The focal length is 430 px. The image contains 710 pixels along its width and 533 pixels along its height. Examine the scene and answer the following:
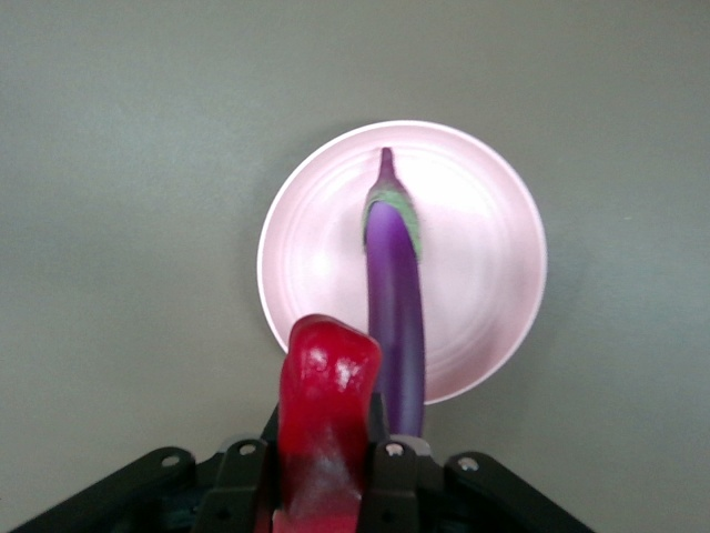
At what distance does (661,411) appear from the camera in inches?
13.73

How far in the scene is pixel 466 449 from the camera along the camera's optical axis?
345mm

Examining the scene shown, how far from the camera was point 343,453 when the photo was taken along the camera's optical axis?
0.112 meters

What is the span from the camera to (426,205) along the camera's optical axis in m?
0.309

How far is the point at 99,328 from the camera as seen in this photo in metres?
0.315

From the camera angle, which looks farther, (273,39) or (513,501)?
(273,39)

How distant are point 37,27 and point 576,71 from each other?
1.217 feet

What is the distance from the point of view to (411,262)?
0.274 m

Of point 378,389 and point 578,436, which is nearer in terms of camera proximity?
point 378,389

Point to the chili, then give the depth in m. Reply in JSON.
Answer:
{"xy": [327, 412], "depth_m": 0.110}

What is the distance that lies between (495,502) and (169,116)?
303 mm

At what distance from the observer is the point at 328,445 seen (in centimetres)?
11.2

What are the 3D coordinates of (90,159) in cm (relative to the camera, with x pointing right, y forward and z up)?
(-18.7, 29.8, 7.8)

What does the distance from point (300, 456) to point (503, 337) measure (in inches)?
9.21

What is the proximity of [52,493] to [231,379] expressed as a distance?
0.168 metres

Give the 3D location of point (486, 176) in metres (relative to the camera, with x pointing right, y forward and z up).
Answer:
(0.088, 0.296, 0.066)

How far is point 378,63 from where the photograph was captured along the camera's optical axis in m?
0.299

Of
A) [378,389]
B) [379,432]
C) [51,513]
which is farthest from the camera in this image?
[378,389]
